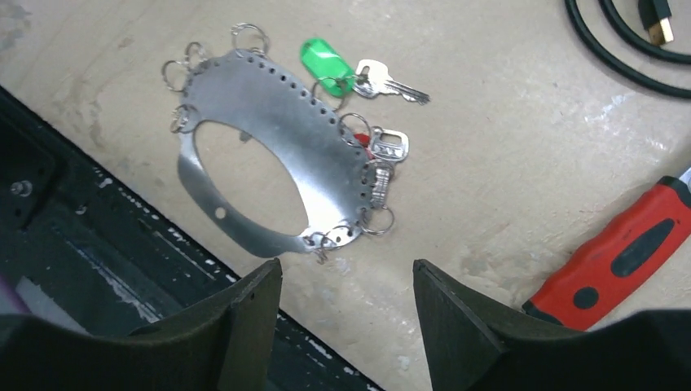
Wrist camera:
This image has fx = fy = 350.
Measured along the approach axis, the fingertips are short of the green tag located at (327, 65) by 6 inches.
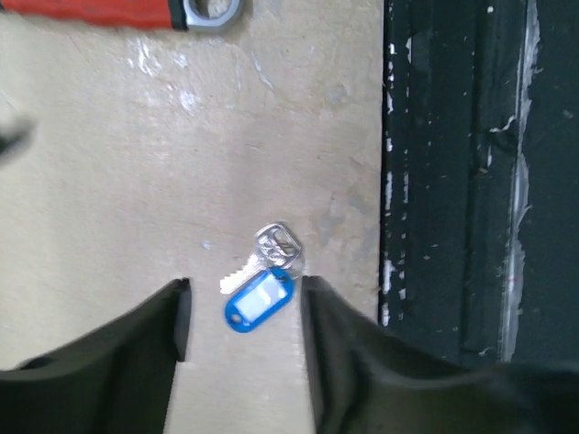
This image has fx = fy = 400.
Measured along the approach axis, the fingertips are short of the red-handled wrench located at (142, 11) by 5 inches.
